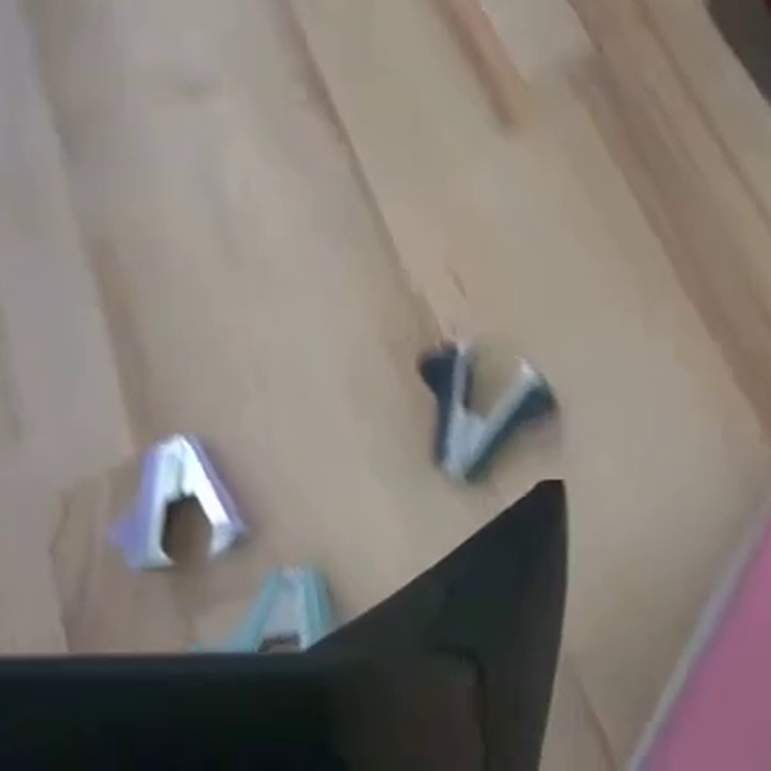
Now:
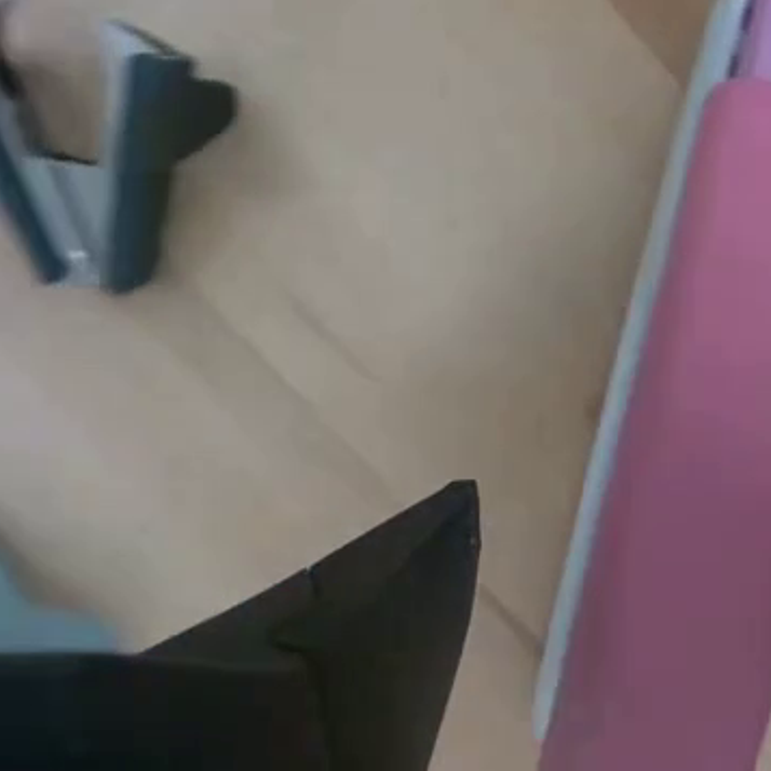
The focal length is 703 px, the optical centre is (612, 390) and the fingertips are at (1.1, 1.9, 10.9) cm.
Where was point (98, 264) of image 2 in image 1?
[463, 466]
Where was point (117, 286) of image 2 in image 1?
[467, 478]
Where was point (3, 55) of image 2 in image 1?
[468, 365]
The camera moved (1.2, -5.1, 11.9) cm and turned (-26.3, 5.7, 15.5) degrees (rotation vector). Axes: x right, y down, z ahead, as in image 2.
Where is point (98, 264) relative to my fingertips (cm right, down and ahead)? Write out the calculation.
Same point in image 1: (463, 466)
Lens distortion: small
Without the rotation = (463, 466) rotated by (26.3, -5.7, -15.5) degrees = (361, 186)
Parallax in x = 361 - 98 = 263 px
Pixels from centre = 361 - 612 = -251 px
Depth = (focal length · move right - pixels from centre · move ahead) / parallax = (703 · 1.2 - (-251) · 11.9) / 263 = (843.6 - (-2986.9)) / 263 = 3830.5 / 263 = 14.6 cm
Right of the camera = (x - centre x) · depth / focal length = (98 - 612) · 14.6 / 703 = -10.7 cm
Down from the camera = (y - centre y) · depth / focal length = (264 - 390) · 14.6 / 703 = -2.6 cm
From the fingertips = (right, down, depth) - fingertips = (-10.7, -2.6, 14.6) - (1.1, 1.9, 10.9) = (-11.8, -4.5, 3.7) cm
Between the fingers? no
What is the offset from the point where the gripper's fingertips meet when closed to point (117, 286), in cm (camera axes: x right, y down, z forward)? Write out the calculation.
Same point in image 1: (467, 478)
Lens distortion: small
Without the rotation = (467, 478) rotated by (26.3, -5.7, -15.5) degrees = (370, 197)
Parallax in x = 370 - 117 = 253 px
Pixels from centre = 370 - 612 = -242 px
Depth = (focal length · move right - pixels from centre · move ahead) / parallax = (703 · 1.2 - (-242) · 11.9) / 253 = (843.6 - (-2879.8)) / 253 = 3723.4 / 253 = 14.7 cm
Right of the camera ≈ -10.5 cm
Down from the camera ≈ -2.2 cm
From the fingertips = (right, down, depth) - fingertips = (-10.5, -2.2, 14.7) - (1.1, 1.9, 10.9) = (-11.6, -4.1, 3.8) cm
Between the fingers? no
